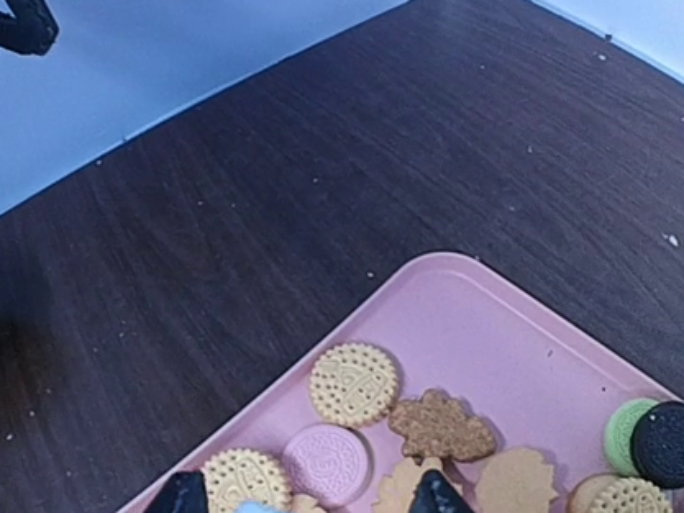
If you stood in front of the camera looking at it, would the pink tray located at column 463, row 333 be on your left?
yes
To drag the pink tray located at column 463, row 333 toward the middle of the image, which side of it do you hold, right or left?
left
